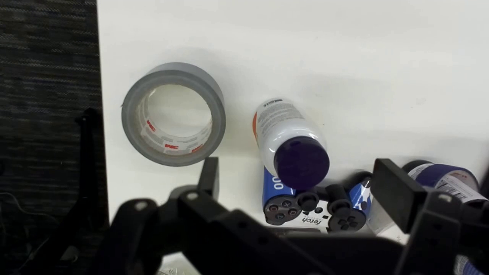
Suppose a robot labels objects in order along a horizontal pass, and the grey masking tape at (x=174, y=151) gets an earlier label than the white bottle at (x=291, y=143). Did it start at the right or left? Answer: left
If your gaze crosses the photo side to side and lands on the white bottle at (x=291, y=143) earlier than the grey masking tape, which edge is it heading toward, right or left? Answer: left
